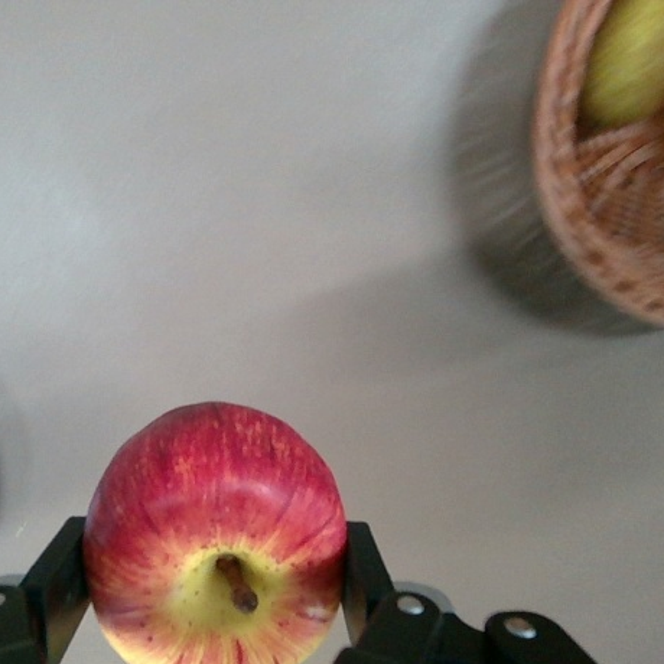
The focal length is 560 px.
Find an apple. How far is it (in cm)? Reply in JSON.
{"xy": [214, 544], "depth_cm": 12.4}
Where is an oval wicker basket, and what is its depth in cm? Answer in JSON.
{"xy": [628, 220], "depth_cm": 33.9}
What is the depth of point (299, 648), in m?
0.133
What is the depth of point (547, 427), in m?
0.400
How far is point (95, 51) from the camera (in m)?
0.333
